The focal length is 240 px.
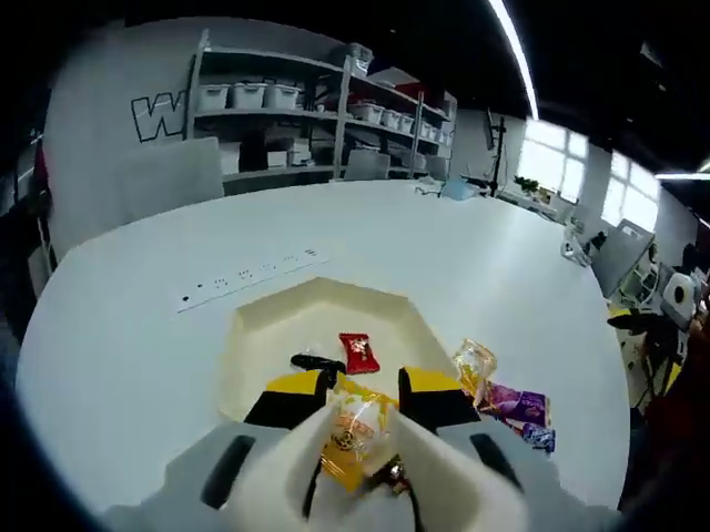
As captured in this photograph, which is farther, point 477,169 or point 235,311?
point 477,169

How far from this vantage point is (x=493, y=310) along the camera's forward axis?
302 mm

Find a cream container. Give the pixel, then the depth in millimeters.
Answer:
[266, 320], 233 millimeters

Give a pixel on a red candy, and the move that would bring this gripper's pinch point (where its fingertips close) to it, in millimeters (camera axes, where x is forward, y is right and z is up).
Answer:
(358, 353), offset (82, 1, -29)

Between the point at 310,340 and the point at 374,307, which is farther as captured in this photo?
the point at 374,307

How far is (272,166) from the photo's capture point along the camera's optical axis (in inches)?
81.89

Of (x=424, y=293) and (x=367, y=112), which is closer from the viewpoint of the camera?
(x=424, y=293)

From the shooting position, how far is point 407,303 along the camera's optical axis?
0.25 metres

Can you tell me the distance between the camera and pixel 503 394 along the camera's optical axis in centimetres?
16.4

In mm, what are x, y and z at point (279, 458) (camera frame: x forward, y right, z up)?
(47, -23, -54)

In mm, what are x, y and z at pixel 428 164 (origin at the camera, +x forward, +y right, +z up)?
(3054, 990, 1480)

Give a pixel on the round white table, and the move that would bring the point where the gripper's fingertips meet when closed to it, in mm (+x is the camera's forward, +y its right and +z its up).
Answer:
(465, 266), offset (296, 205, 52)

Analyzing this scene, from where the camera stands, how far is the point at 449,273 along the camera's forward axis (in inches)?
15.39

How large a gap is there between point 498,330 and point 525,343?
0.143 feet

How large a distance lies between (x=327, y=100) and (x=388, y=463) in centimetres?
296.7

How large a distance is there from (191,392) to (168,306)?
0.500 ft

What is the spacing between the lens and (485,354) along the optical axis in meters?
0.21

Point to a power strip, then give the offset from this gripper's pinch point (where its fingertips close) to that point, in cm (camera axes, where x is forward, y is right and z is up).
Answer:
[250,273], offset (20.7, -16.5, 4.1)

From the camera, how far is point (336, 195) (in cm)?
84.6

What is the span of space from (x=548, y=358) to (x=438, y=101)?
16.011 feet

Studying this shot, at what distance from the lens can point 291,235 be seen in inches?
18.51
